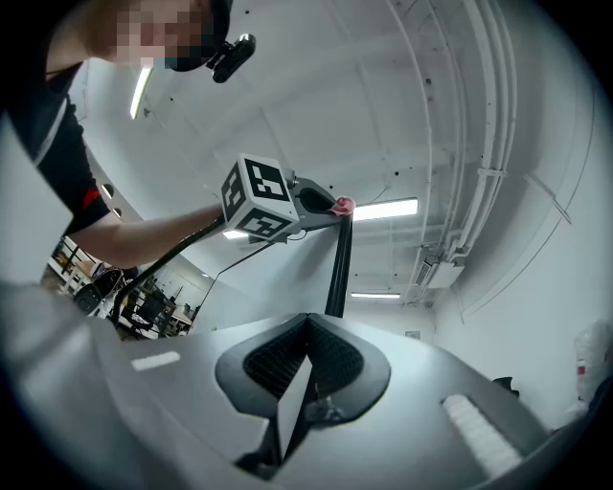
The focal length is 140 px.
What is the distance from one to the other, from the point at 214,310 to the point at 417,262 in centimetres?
291.1

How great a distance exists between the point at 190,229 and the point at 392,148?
244.2 centimetres

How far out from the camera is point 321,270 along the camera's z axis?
251mm

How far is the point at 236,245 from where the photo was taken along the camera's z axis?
436.9 cm

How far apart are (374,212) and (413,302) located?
4.189 metres

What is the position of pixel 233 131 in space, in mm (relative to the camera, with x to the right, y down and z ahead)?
(-1375, -2006, 2058)

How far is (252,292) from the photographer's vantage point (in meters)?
0.421

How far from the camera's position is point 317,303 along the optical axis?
20.7 centimetres

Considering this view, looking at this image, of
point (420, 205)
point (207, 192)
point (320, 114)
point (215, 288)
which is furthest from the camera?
point (207, 192)

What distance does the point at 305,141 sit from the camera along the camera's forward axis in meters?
2.011

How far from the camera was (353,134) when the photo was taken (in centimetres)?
175.1

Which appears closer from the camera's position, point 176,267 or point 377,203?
point 377,203

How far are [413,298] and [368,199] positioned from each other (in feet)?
11.618

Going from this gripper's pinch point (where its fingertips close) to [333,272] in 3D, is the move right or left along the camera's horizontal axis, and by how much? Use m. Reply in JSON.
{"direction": "right", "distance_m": 0.043}

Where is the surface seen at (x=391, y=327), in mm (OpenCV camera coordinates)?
(2555, 2673, 3773)

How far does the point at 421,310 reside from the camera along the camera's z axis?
364.4cm

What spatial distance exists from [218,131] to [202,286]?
22.851 ft

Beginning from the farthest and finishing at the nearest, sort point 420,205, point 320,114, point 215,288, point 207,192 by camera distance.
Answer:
point 207,192, point 420,205, point 320,114, point 215,288

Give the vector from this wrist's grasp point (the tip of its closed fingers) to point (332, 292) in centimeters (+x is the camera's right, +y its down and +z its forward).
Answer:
(3.8, 1.4, 8.0)

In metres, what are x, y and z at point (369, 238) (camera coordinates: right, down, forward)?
(1.239, -0.072, 2.863)

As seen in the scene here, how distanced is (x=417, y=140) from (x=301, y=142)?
1721 millimetres

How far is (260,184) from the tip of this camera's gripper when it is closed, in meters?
0.130

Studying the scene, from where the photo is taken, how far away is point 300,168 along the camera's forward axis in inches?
93.05

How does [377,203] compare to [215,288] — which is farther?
[377,203]

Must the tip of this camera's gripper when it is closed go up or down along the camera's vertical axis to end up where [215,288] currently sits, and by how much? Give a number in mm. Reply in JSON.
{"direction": "down", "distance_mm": 281}

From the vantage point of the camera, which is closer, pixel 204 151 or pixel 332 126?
pixel 332 126

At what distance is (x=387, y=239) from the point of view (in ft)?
8.912
